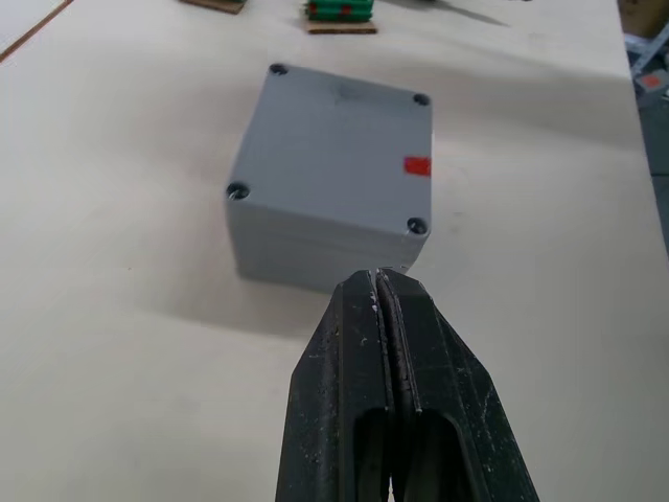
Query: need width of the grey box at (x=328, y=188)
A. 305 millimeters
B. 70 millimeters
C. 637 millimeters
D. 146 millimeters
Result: B. 70 millimeters
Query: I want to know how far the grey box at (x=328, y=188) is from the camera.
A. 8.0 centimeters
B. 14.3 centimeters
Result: B. 14.3 centimeters
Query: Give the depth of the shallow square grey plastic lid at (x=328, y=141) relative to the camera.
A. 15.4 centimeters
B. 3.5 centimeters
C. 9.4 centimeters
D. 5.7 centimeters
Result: A. 15.4 centimeters
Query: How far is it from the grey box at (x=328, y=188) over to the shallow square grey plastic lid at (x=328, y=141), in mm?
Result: 22 millimeters
